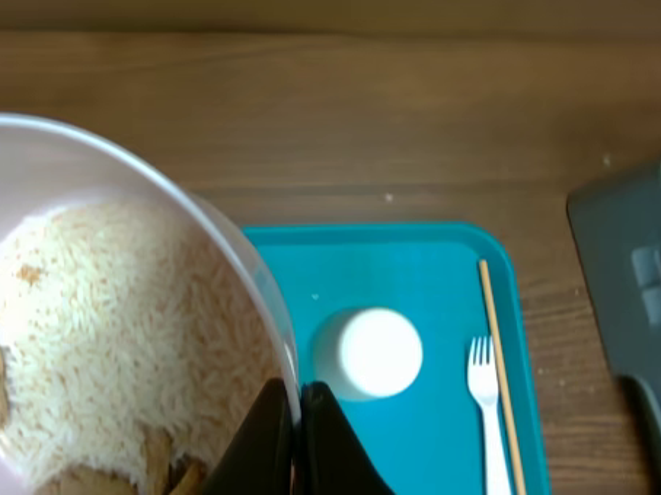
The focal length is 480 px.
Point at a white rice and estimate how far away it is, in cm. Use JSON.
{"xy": [136, 341], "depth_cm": 11.7}
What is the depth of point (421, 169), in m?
0.446
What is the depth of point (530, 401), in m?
0.383
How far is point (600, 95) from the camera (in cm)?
48.7
